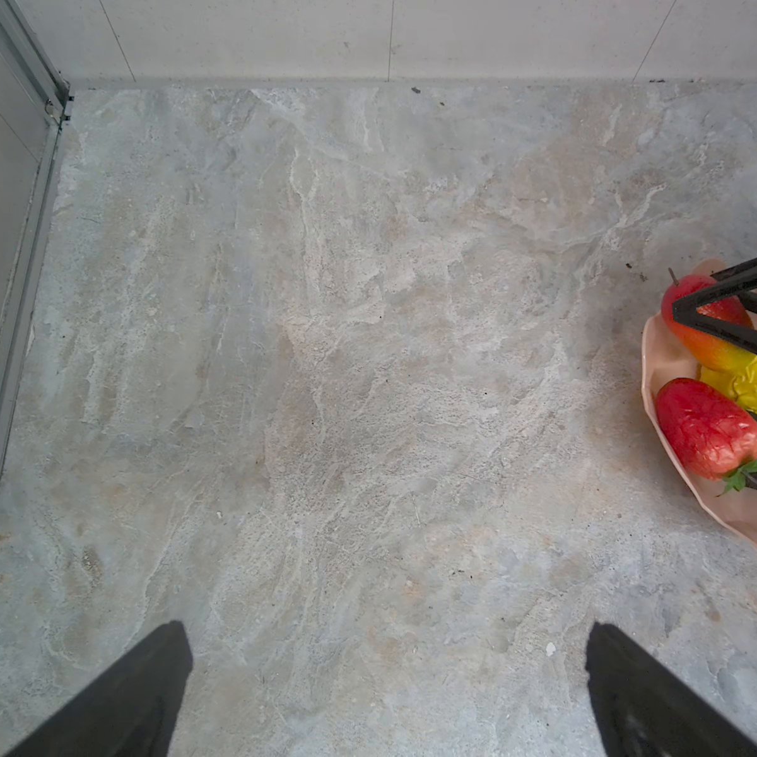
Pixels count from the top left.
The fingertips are 238 mm off the table.
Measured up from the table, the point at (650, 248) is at 0 mm.
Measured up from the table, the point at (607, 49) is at 28 mm.
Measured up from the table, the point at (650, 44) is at 33 mm.
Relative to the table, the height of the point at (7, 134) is 18 mm.
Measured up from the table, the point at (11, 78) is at 28 mm.
